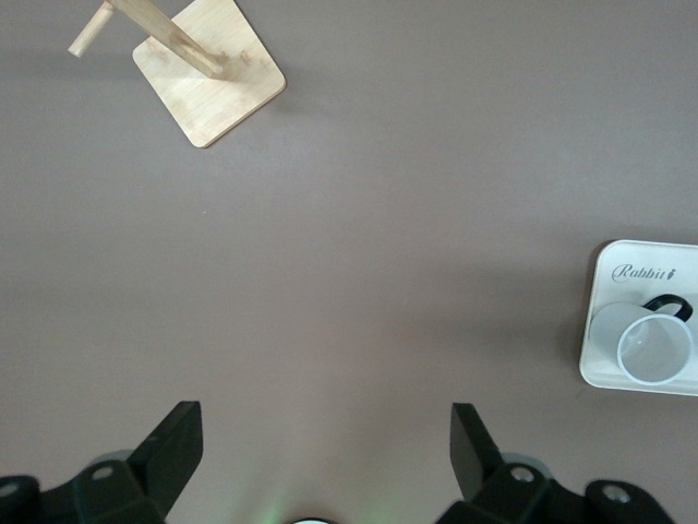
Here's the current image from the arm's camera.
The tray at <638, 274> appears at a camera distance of 60.6 cm.
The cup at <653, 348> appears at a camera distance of 57.9 cm.
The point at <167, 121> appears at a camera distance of 60.7 cm.
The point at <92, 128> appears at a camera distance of 61.3 cm.
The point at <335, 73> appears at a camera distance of 58.6 cm.
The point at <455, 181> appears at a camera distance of 60.1 cm.
